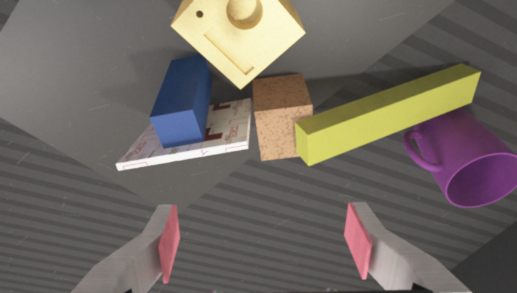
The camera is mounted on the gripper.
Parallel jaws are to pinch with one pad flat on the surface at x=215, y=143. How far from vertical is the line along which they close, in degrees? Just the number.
76
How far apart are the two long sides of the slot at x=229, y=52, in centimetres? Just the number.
1.2
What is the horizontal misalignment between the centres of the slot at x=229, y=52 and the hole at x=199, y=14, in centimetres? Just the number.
4.3
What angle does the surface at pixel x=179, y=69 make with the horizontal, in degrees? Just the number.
90
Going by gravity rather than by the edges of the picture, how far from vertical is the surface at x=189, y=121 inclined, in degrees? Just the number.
90
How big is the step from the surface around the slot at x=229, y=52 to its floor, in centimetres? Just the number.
0.5
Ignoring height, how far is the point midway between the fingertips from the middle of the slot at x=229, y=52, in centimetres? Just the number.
2.1
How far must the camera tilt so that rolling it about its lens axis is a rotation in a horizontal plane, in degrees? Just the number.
38
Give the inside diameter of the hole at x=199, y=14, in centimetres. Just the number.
0.7
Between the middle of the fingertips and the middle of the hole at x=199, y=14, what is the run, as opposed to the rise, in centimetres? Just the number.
6.0
